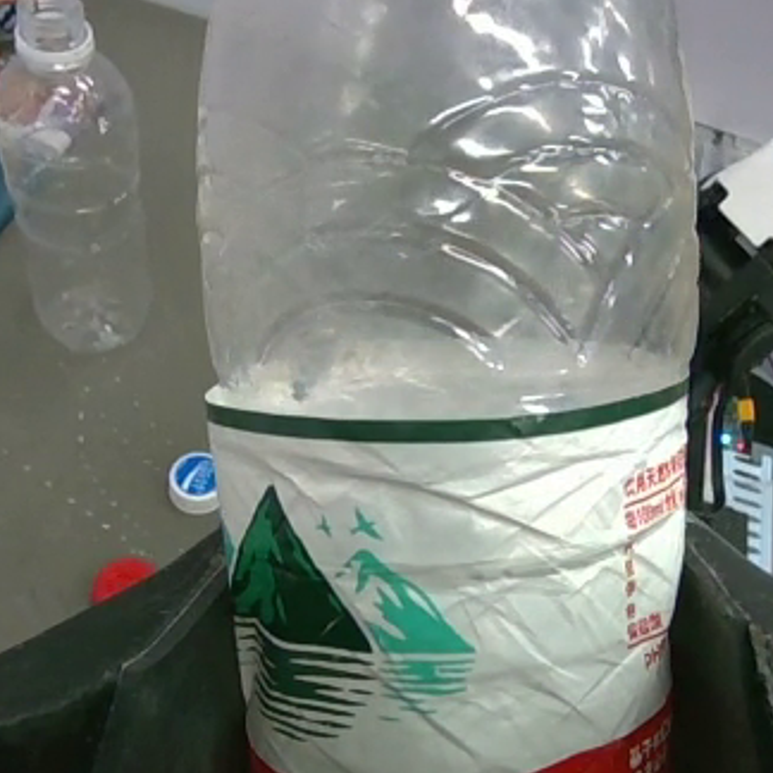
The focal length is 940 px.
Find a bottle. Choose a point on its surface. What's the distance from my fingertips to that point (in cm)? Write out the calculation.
Where the fingertips would meet: at (464, 518), depth ≈ 14.9 cm
Bottle: at (67, 127), depth ≈ 41.7 cm
Ahead = object depth - fingertip depth = 41.7 - 14.9 = 26.8 cm
Right of the fingertips ≈ -17.6 cm
Down from the fingertips ≈ -14.1 cm
Total distance = √(ahead² + right² + down²) = √(26.8² + (-17.6)² + (-14.1)²) = 35.0 cm
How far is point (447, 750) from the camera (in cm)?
9.1
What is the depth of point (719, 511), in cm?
56.7
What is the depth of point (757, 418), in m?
0.623
